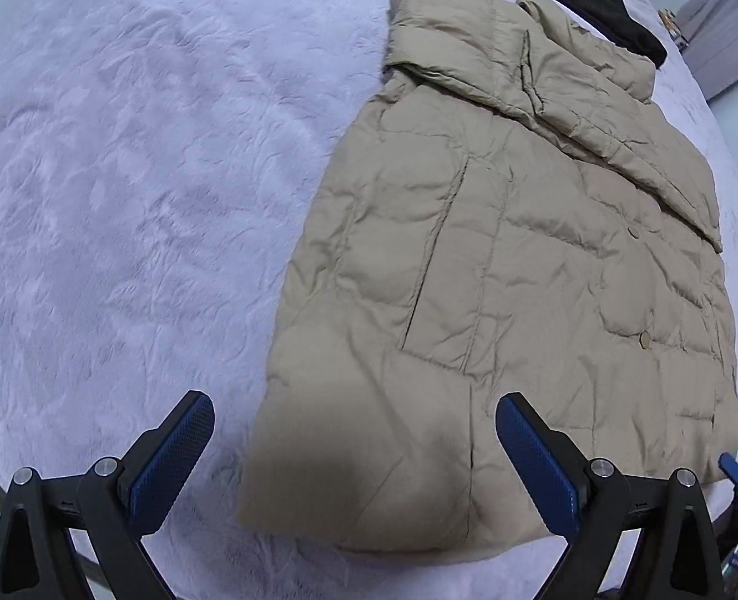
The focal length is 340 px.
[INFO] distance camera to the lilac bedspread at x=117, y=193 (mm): 183
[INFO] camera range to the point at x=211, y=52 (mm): 220
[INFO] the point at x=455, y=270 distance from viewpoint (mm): 194
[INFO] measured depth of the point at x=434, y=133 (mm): 225
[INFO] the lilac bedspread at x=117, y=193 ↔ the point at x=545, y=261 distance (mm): 298
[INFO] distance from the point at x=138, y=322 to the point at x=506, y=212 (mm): 245
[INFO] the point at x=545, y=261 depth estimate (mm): 210
